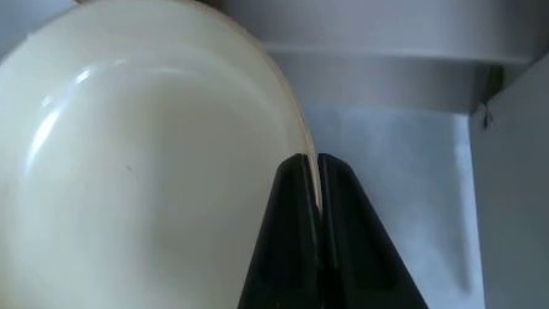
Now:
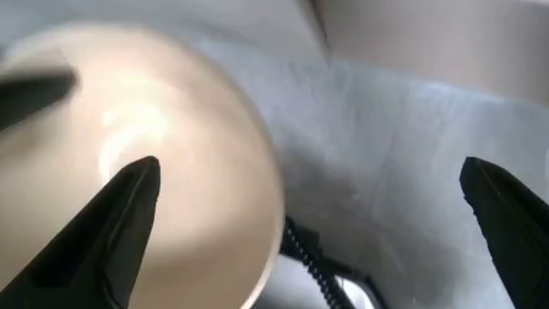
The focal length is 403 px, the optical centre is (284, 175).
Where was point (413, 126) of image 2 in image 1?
[346, 143]
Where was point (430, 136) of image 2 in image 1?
[360, 149]
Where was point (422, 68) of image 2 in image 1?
[337, 100]
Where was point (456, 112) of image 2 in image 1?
[375, 127]
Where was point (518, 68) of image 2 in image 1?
[404, 89]
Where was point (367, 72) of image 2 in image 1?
[304, 109]
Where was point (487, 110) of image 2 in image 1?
[397, 122]
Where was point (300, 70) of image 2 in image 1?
hidden
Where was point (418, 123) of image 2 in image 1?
[349, 140]
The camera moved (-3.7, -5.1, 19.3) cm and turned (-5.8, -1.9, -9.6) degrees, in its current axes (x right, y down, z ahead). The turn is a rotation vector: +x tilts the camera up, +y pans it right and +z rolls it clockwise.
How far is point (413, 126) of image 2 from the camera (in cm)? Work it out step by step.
In image 1: (346, 143)
Lens distortion: small
With the camera's turn undone = (346, 143) rotated by (5.8, 1.9, 9.6) degrees = (369, 114)
Disparity in x = 369 - 413 = -44 px
Pixels from centre = 369 - 284 = 85 px
Depth = (focal length * move right - pixels from centre * move ahead) / disparity = (403 * (-3.7) - 85 * 19.3) / (-44) = (-1491.1 - 1640.5) / (-44) = -3131.6 / (-44) = 71.2 cm
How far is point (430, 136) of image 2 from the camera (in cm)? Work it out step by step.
In image 1: (360, 149)
Lens distortion: small
With the camera's turn undone = (360, 149) rotated by (5.8, 1.9, 9.6) degrees = (382, 122)
Disparity in x = 382 - 430 = -48 px
Pixels from centre = 382 - 284 = 98 px
Depth = (focal length * move right - pixels from centre * move ahead) / disparity = (403 * (-3.7) - 98 * 19.3) / (-48) = (-1491.1 - 1891.4) / (-48) = -3382.5 / (-48) = 70.5 cm
